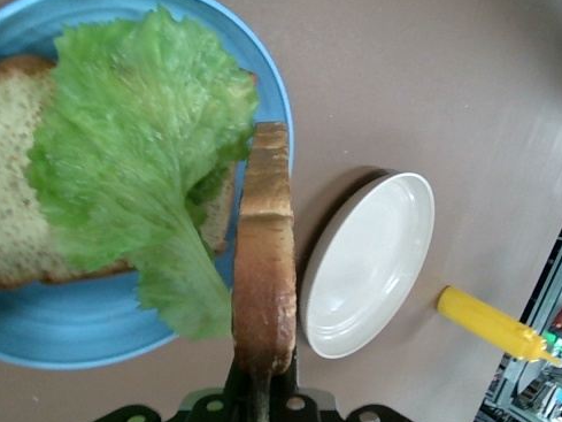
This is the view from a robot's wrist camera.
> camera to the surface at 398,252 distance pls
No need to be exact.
51 centimeters
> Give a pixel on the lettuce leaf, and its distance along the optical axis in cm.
135,167, 17 centimeters
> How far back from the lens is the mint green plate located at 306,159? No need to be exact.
This photo doesn't show any mint green plate.
